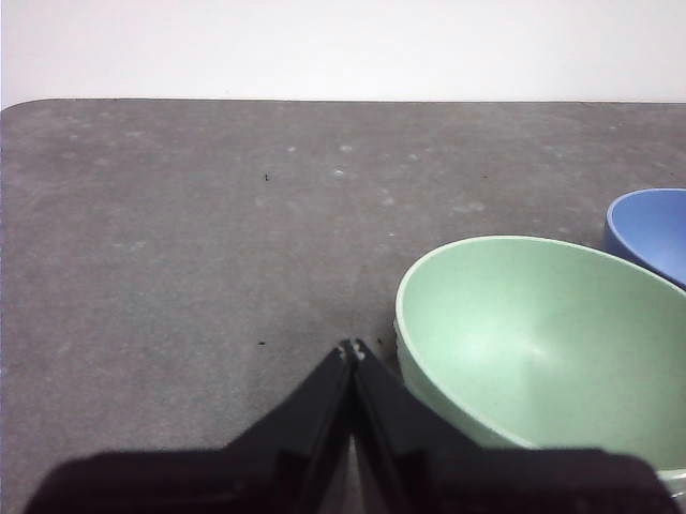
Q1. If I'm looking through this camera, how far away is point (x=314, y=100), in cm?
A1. 77.5 cm

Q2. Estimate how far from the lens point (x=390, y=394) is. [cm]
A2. 9.8 cm

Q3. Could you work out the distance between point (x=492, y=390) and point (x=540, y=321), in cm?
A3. 5.1 cm

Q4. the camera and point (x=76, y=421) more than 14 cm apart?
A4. yes

